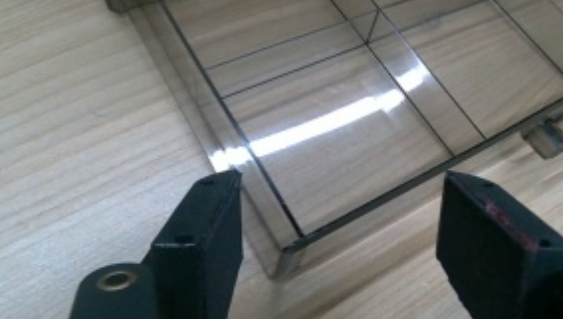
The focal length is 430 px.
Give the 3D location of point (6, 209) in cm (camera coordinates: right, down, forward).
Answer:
(-8.7, 1.6, 13.8)

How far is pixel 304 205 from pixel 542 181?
131 mm

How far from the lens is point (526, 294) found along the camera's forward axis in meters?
0.070

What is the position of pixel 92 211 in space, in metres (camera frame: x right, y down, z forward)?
(-0.065, 0.018, 0.151)

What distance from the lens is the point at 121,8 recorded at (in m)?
0.220

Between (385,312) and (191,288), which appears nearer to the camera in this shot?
(191,288)

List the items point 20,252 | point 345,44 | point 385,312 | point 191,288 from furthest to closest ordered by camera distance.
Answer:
point 345,44, point 385,312, point 20,252, point 191,288

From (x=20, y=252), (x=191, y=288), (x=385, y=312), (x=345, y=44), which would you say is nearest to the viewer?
(x=191, y=288)

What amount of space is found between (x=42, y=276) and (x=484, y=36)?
27.0 centimetres

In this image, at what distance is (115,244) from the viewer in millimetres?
147

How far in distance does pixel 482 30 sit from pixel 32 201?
0.869 feet

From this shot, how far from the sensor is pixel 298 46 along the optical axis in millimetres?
243

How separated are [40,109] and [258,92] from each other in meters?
0.099

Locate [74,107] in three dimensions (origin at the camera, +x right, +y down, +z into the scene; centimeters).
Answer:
(-8.3, -2.0, 17.6)

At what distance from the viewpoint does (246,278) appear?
6.37 inches

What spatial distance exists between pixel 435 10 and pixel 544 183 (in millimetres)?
127

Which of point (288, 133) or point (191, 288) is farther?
point (288, 133)

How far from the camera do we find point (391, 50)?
253 mm

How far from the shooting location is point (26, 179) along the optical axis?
0.484 ft

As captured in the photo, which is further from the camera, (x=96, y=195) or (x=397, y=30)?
(x=397, y=30)

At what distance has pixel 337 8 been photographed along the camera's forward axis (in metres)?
0.262

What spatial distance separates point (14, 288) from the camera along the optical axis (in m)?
0.124

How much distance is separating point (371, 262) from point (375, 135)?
0.066 m
